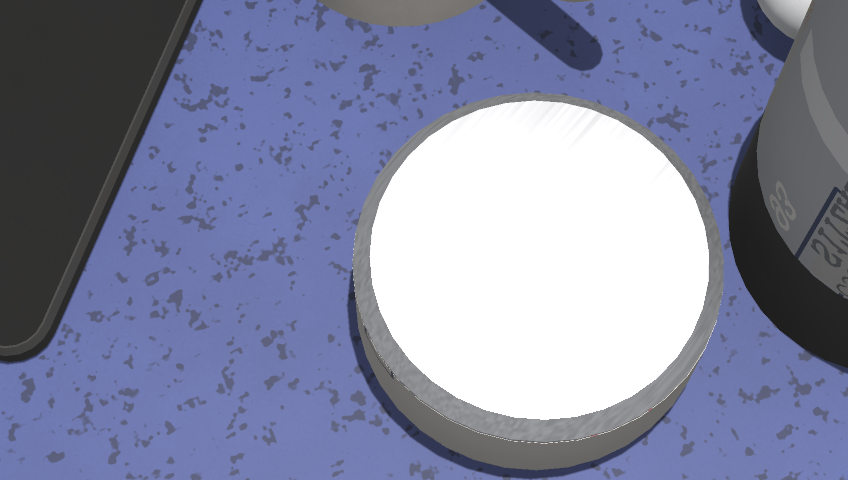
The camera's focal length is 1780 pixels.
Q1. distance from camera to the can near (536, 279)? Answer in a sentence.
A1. Along the camera's viewing axis, the can near (536, 279) is 40.2 cm out.

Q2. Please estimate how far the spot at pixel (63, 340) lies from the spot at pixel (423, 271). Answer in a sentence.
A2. Taking depth into account, the spot at pixel (63, 340) and the spot at pixel (423, 271) are 9.4 cm apart.

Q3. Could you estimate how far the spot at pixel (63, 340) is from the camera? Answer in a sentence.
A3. Along the camera's viewing axis, the spot at pixel (63, 340) is 43.3 cm out.

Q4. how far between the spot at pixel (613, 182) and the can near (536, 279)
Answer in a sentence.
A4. The 3D distance between the spot at pixel (613, 182) and the can near (536, 279) comes to 3.0 cm.

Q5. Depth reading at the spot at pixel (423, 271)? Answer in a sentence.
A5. From the viewpoint of this photo, the spot at pixel (423, 271) is 40.3 cm away.

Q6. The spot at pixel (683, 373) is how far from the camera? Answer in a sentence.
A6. The camera sees the spot at pixel (683, 373) at a depth of 39.8 cm.

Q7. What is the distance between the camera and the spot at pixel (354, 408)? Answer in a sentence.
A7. The camera is separated from the spot at pixel (354, 408) by 42.8 cm.

